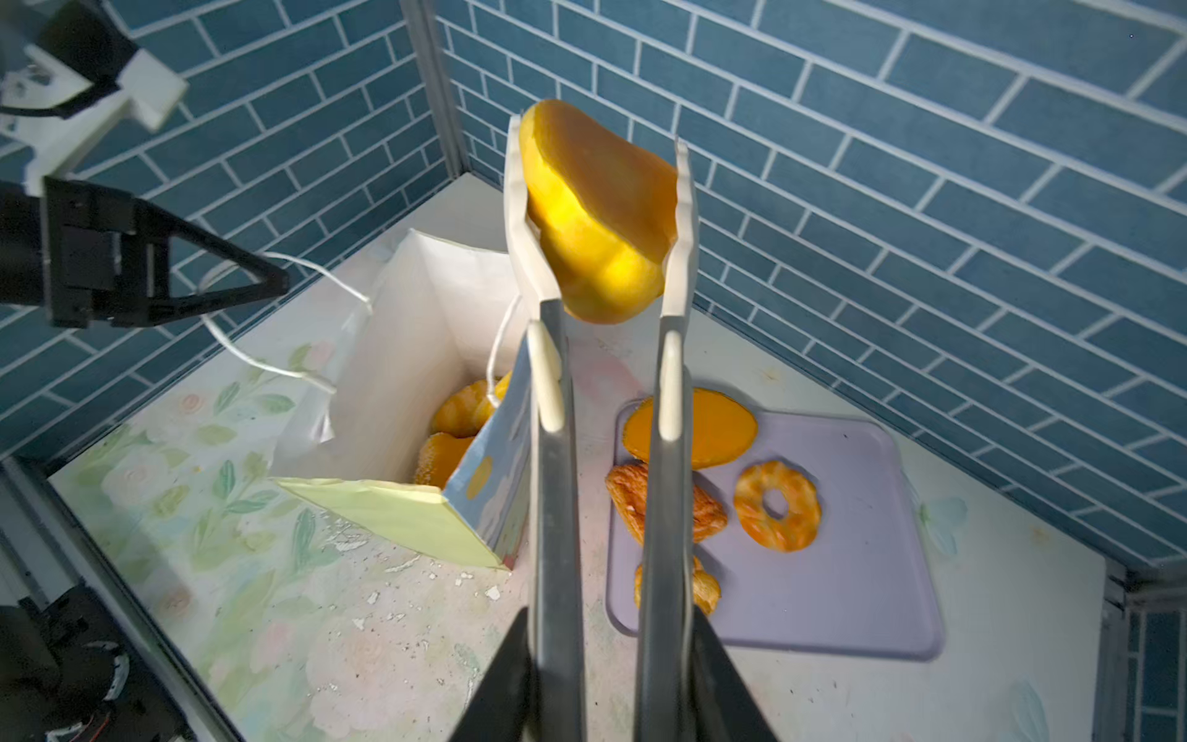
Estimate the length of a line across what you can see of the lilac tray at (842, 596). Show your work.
Physical size ≈ 27.9 cm
Edges: (811, 651), (830, 417)
Size in pixels = sqrt((830 - 811)^2 + (651 - 417)^2) = 235 px
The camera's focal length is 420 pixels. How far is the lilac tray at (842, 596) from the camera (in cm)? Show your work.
Distance = focal length * physical size / size in pixels = 420 * 27.9 / 235 = 49.9 cm
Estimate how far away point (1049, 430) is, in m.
0.47
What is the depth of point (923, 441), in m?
0.58
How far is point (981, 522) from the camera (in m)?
0.54
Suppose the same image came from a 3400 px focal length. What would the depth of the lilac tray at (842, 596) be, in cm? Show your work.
Distance = focal length * physical size / size in pixels = 3400 * 27.9 / 235 = 403.7 cm
